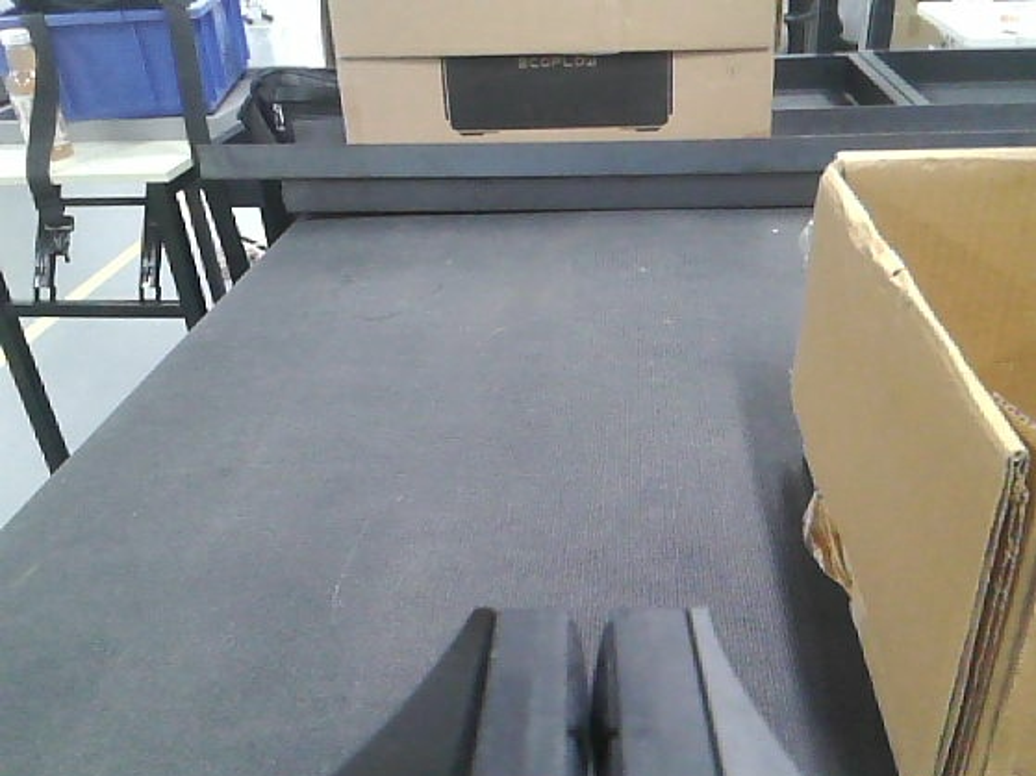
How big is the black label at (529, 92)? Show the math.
Physical span ~ 24.5 cm
Edge pixels: (446, 94), (670, 89)
Apparent span = sqrt((670 - 446)**2 + (94 - 89)**2) = 224 px
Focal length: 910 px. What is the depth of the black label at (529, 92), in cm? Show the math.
Depth = focal length * physical span / apparent span = 910 * 24.5 / 224 = 99.5 cm
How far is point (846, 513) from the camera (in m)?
0.45
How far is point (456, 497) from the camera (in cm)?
58.0
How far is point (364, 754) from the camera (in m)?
0.08
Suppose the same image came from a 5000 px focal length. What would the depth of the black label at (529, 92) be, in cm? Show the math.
Depth = focal length * physical span / apparent span = 5000 * 24.5 / 224 = 546.9 cm
